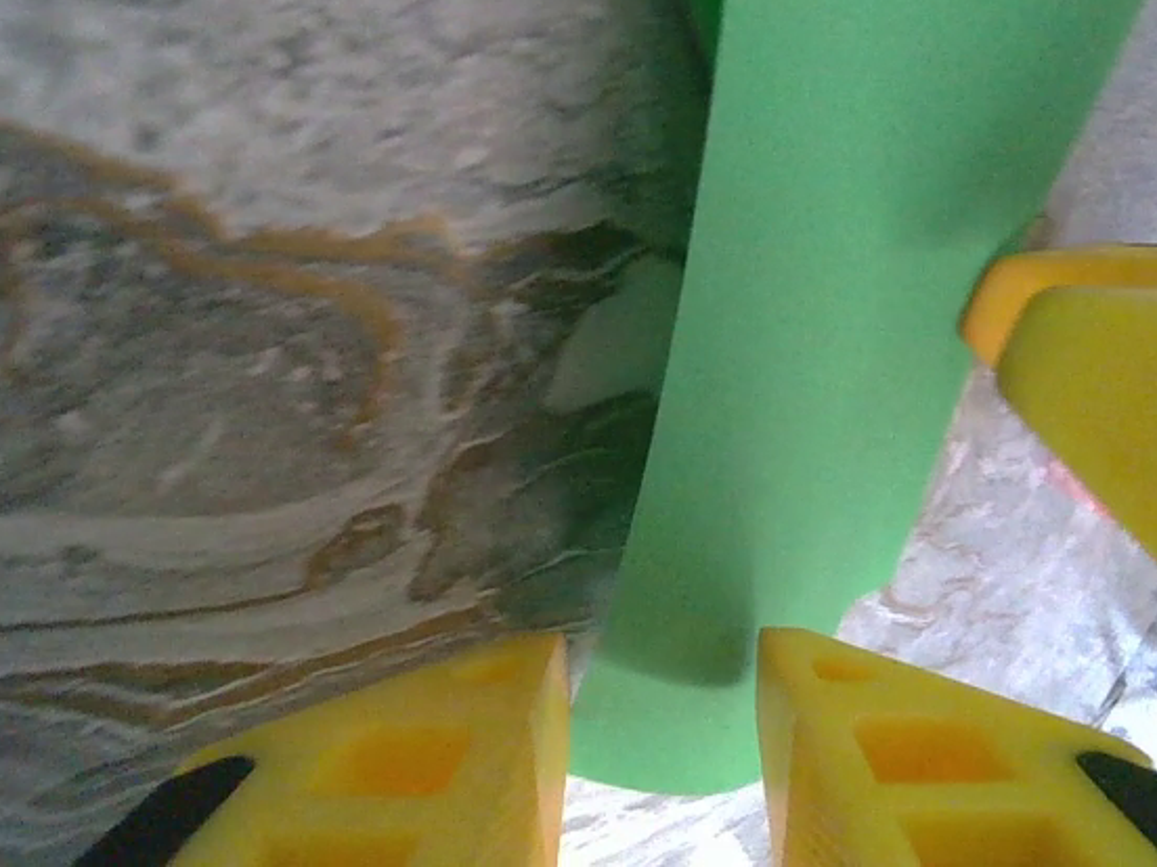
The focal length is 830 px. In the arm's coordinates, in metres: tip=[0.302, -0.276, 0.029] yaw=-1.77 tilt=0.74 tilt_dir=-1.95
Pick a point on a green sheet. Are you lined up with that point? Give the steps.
Green sheet: pixel (927, 17)
Where the gripper would land if it went straight down: (581, 601)
Gap right in the image ≈ 0.052 m
Gap up in the image ≈ 0.062 m
Image right, in the arm's axes = (cos(yaw), sin(yaw)) = (cos(-1.77), sin(-1.77)) = (-0.198, -0.980)
Image up, in the arm's axes = (-sin(yaw), cos(yaw)) = (0.980, -0.198)
Move = gap right × image right + gap up × image up = 0.052 × (-0.198, -0.980) + 0.062 × (0.980, -0.198) = (0.050, -0.063) m
New position = tip + move = (0.302, -0.276) + (0.050, -0.063) = (0.352, -0.339) m
Length of the move = √(0.050² + (-0.063)²) = 0.080 m
Lined up (within 0.02 m)? 0.080 ≥ 0.02, so no
